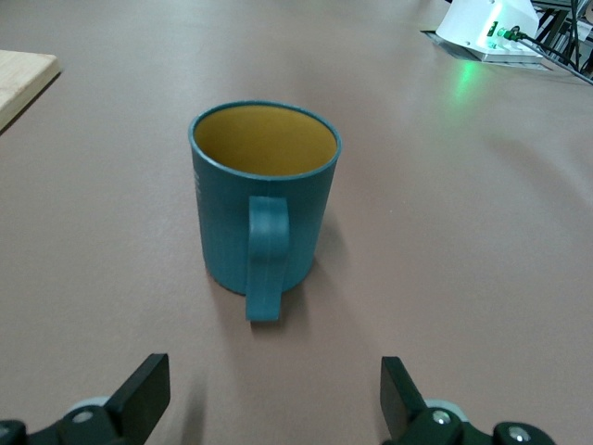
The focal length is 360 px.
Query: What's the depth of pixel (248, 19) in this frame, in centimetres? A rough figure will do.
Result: Around 73 centimetres.
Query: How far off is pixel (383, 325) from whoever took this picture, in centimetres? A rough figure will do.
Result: 22 centimetres or so.
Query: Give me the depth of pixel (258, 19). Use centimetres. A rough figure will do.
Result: Looks like 73 centimetres.
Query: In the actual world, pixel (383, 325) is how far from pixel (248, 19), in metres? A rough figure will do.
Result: They're about 0.72 metres apart.
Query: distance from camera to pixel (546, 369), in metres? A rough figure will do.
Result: 0.21 metres.
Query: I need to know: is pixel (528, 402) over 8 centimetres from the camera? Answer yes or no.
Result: yes
